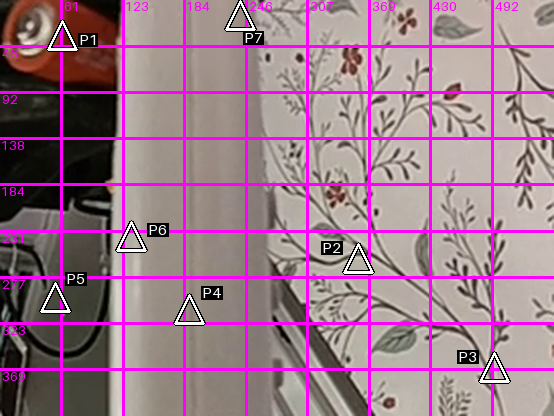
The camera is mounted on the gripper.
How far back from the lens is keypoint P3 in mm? Roughly 290 millimeters from the viewpoint.
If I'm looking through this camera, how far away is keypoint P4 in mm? The depth is 66 millimeters.
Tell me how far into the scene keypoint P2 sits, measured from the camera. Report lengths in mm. Somewhere near 371 millimeters.
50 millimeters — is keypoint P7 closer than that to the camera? No.
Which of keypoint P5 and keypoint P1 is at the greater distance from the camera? My answer is keypoint P5.
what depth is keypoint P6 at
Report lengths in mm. The depth is 68 millimeters.
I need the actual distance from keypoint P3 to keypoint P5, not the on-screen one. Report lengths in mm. Roughly 596 millimeters in a straight line.
